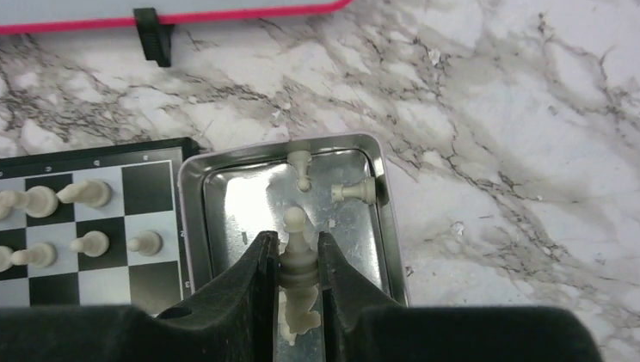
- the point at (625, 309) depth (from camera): 25 centimetres.
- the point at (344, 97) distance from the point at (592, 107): 17 centimetres.
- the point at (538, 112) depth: 26 centimetres.
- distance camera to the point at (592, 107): 27 centimetres.
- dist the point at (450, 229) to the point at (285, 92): 15 centimetres.
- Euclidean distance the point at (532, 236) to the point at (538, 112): 9 centimetres.
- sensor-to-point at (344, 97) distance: 26 centimetres.
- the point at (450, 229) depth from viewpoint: 25 centimetres.
